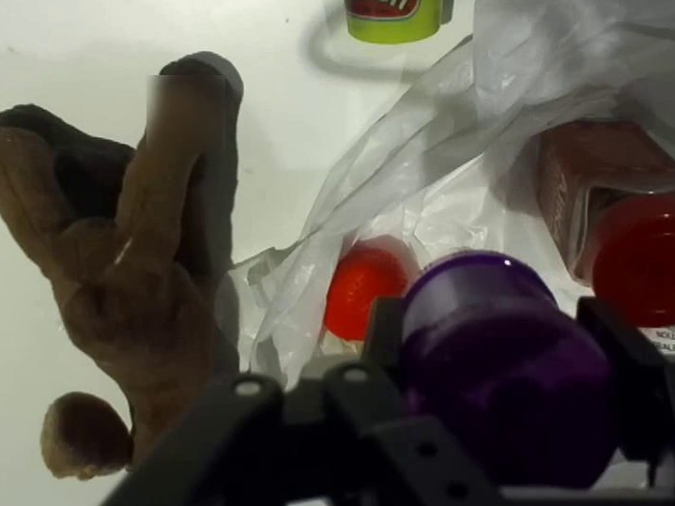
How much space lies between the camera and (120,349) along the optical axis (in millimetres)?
274

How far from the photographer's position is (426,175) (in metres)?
0.26

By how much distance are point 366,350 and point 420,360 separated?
0.039ft

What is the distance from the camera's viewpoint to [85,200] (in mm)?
311

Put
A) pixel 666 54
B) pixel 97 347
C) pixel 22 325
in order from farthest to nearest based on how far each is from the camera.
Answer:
pixel 22 325 > pixel 97 347 > pixel 666 54

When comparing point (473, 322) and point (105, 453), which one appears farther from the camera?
point (105, 453)

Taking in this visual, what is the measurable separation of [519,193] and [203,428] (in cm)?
24.5

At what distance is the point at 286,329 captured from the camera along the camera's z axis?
0.32 meters

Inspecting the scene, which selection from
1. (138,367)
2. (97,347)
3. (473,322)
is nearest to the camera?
(473,322)

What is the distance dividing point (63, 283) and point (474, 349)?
0.19 m

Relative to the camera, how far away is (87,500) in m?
0.45

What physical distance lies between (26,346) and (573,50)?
1.063ft

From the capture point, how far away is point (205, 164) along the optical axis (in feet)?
1.08

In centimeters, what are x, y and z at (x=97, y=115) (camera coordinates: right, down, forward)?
(-11.2, -6.4, 32.5)

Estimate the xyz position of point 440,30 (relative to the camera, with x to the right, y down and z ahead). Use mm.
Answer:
(45, -96, 294)

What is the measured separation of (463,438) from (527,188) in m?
0.20

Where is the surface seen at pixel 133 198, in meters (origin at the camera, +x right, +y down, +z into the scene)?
(-0.079, -0.021, 0.273)

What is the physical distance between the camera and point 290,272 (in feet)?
0.99

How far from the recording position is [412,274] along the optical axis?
13.10 inches

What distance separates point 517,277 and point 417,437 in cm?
7.8

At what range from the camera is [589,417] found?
0.14m

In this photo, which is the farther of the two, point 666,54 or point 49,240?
point 49,240

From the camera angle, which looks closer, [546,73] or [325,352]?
[546,73]
